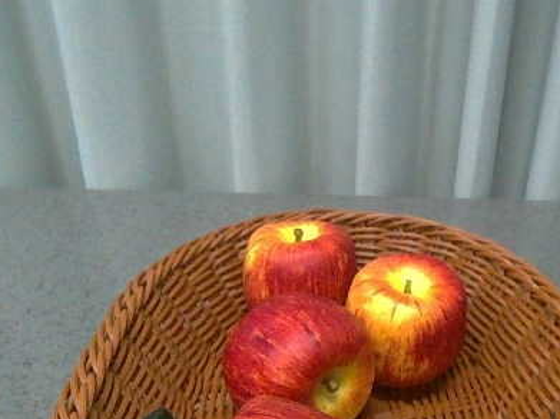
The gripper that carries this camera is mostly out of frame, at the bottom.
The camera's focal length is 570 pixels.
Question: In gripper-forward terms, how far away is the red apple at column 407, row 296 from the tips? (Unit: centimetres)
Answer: 17.4 cm

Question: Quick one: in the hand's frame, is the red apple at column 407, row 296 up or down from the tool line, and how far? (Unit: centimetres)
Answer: down 7.7 cm

